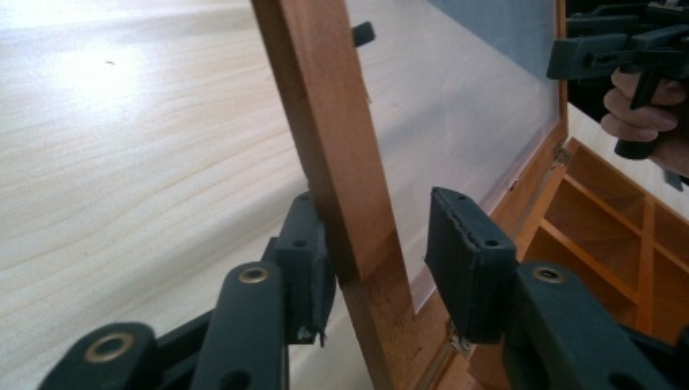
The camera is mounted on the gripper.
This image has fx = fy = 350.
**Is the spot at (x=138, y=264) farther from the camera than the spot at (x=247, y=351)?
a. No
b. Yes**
b. Yes

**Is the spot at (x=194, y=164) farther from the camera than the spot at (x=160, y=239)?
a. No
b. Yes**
b. Yes

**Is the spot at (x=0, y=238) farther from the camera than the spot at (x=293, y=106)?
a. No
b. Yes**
b. Yes

